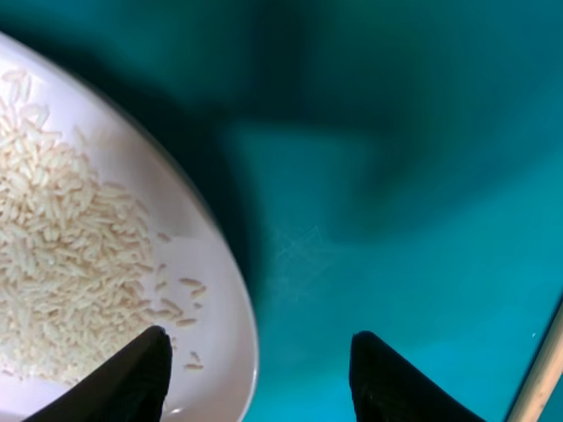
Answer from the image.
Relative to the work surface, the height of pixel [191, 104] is 0.0 cm.
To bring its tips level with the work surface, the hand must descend 3.1 cm.
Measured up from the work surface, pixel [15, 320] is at 1.7 cm.
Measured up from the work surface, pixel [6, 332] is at 1.7 cm.
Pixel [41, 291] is 1.5 cm above the work surface.
